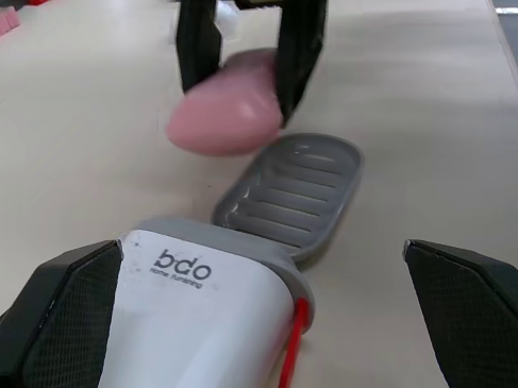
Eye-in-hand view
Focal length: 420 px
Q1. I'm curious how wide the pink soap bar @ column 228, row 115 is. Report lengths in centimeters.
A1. 4.3 centimetres

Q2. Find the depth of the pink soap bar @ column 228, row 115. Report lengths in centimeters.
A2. 16.4 centimetres

